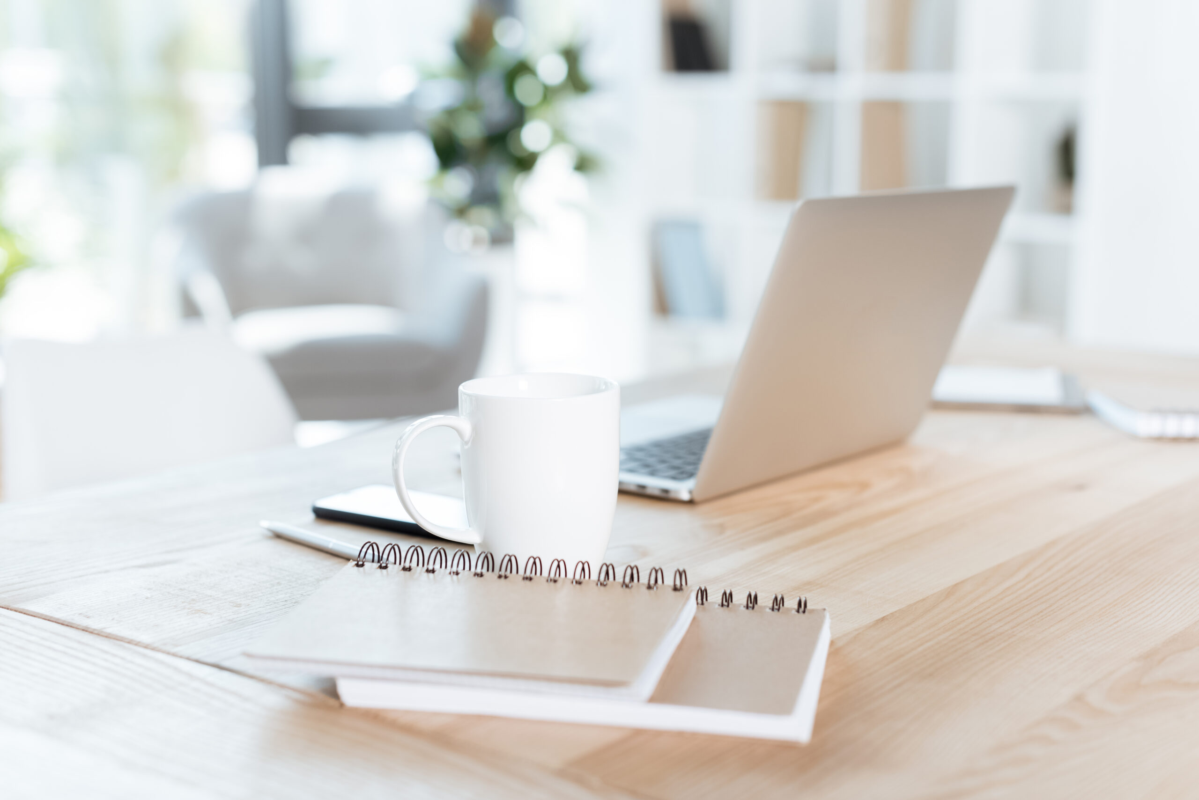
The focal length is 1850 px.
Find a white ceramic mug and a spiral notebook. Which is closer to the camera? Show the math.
White ceramic mug: at (531, 466), depth ≈ 91.8 cm
Spiral notebook: at (693, 686), depth ≈ 79.9 cm
Compare the depths: 79.9 < 91.8
Answer: spiral notebook
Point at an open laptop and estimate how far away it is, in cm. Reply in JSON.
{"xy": [829, 344], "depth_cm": 114.7}
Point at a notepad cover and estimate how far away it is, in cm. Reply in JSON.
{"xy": [480, 629], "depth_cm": 82.1}
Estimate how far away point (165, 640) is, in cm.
89.2
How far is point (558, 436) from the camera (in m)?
0.92
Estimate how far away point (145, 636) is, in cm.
89.7
